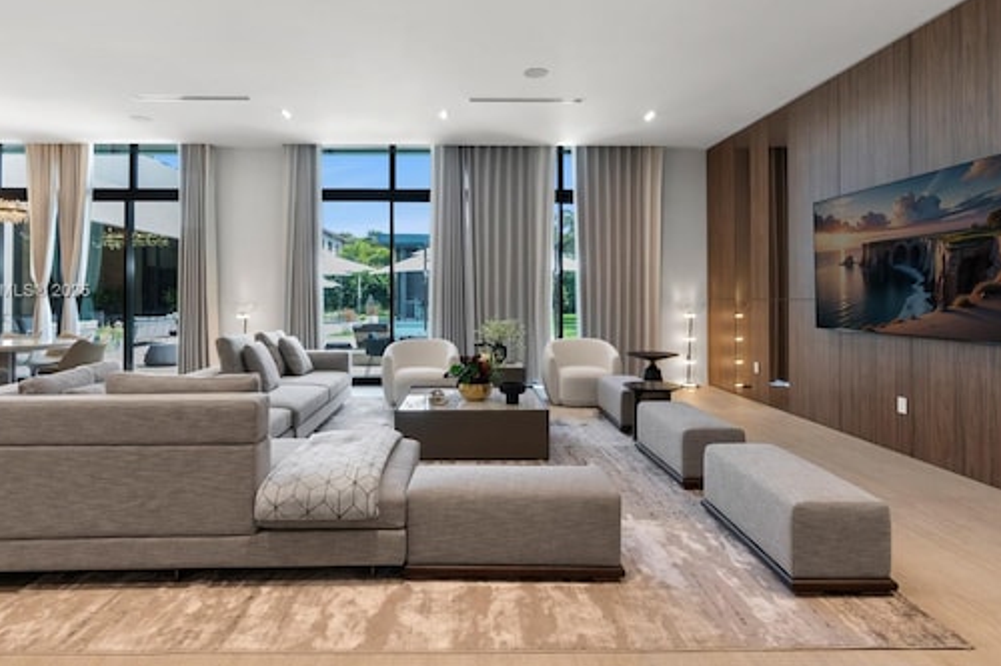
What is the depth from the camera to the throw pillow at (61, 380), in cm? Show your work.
Edge pixels: (18, 391), (95, 376)
Physical size across the view ≈ 37.8 cm
Size in pixels = √((95 − 18)² + (391 − 376)²) = 78 px
Focal length ≈ 680 px
Depth = focal length × physical size / size in pixels = 680 × 37.8 / 78 = 329.5 cm
